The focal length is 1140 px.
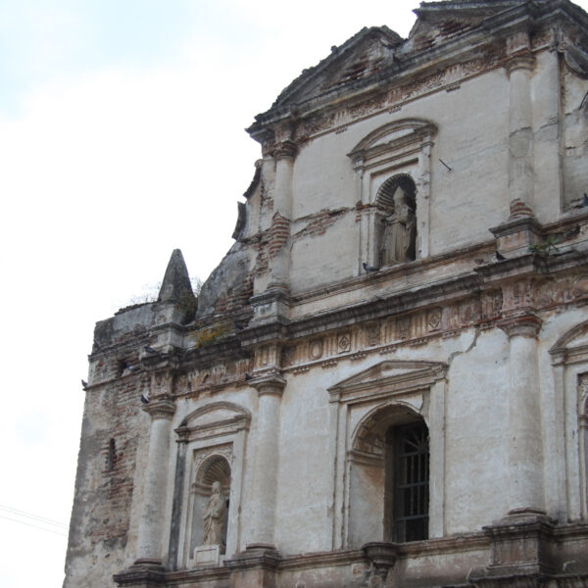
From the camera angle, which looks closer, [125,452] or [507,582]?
[507,582]

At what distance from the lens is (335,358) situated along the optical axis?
14.9 metres

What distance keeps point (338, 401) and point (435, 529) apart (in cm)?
236

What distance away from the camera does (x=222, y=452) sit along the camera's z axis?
629 inches

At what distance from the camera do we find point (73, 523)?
58.6ft

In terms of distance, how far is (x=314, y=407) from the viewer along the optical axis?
14898mm

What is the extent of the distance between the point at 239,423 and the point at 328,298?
217 centimetres

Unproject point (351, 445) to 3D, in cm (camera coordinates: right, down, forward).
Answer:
(72, 189, 1426)

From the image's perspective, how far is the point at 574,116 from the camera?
13.9m

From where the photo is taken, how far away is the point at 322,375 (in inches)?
589

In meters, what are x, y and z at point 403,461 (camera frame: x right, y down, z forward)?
(1.39, 2.13, 14.55)

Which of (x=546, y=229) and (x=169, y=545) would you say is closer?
(x=546, y=229)

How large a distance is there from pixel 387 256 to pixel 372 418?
7.50 ft

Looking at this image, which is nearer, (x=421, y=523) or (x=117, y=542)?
(x=421, y=523)

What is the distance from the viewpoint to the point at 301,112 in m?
17.0

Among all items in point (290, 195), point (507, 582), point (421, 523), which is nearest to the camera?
point (507, 582)

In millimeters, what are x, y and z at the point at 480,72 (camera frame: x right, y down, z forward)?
(2452, -2915, 14977)

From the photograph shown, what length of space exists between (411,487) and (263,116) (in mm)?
6214

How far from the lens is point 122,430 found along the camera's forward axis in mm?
17828

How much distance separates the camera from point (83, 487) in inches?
710

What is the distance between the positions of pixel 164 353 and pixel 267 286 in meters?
2.04

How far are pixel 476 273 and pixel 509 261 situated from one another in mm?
527

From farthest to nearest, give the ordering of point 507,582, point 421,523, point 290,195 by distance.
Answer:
point 290,195, point 421,523, point 507,582
